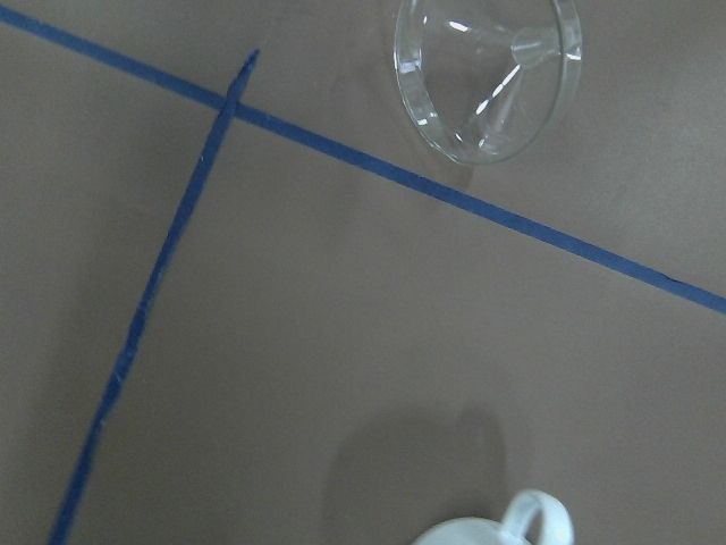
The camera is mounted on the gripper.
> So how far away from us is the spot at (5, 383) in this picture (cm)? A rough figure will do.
About 32 cm.
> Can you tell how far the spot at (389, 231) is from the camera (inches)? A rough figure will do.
About 13 in.
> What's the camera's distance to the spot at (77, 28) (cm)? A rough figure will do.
About 34 cm.
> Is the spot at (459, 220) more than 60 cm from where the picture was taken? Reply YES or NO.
NO.
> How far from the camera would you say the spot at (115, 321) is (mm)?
About 328 mm.
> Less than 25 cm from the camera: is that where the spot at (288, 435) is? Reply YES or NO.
NO.
